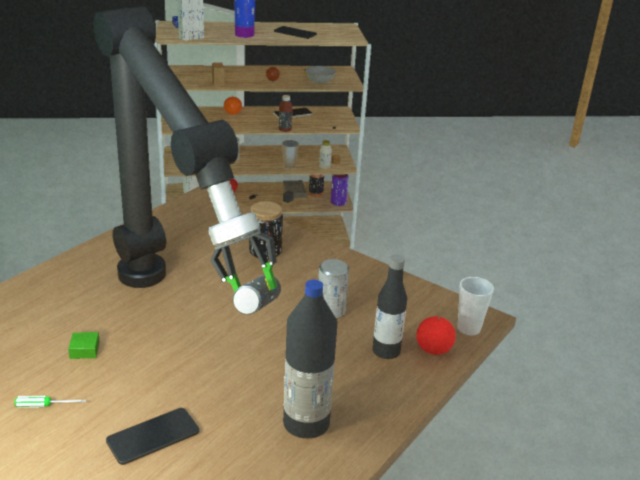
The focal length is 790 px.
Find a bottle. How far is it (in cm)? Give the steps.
Position in the image: (309, 364)
Edge pixels: (285, 357), (334, 361)
Size in pixels = √((334 − 285)² + (361 − 357)²) = 49 px
Physical size ≈ 8.5 cm
Depth = focal length × physical size ÷ size in pixels = 790 × 8.5 ÷ 49 = 137.0 cm
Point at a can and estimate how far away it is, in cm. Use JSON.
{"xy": [335, 285], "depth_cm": 170.9}
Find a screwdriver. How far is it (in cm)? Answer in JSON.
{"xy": [37, 401], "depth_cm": 146.5}
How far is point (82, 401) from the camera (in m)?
1.480
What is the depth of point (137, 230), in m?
1.767
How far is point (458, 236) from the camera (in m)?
3.628
